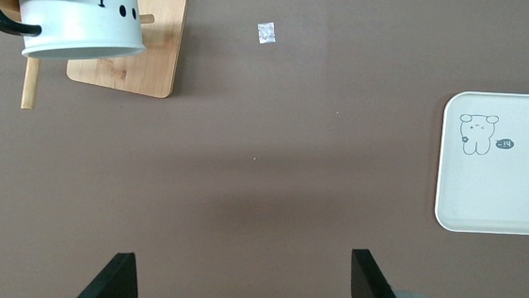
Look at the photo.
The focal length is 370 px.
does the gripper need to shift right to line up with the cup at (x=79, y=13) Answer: No.
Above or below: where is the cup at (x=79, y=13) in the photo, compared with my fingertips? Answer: Above.
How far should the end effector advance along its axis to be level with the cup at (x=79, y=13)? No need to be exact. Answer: 12cm.
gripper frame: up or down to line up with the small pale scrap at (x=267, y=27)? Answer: Up.
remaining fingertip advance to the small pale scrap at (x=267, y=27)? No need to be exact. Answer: 40cm.
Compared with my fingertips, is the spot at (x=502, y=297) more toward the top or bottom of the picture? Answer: Bottom.
